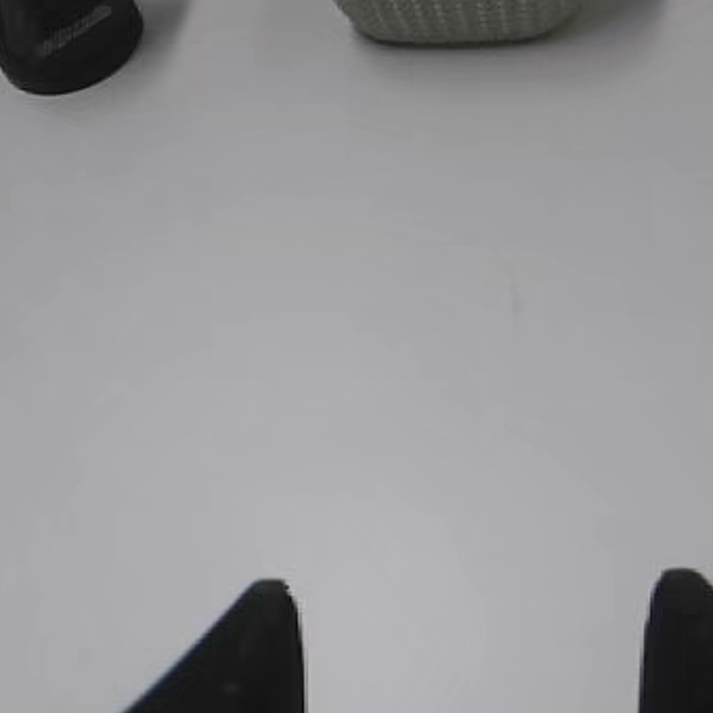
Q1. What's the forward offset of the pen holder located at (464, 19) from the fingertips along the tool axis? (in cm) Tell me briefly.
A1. Estimated 42.7 centimeters.

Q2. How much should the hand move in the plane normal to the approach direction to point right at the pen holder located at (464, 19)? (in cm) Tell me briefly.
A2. Shift 0.3 centimeters to the right and 5.2 centimeters up.

